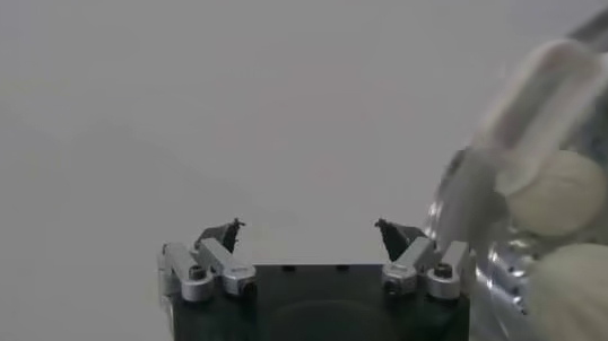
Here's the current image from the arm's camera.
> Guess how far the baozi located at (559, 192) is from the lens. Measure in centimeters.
Estimated at 30 centimeters.
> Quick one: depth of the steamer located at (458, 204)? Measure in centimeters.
Close to 34 centimeters.
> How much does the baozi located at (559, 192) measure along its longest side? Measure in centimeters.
8 centimeters or so.
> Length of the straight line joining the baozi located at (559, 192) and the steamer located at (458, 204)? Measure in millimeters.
Estimated: 78 millimeters.
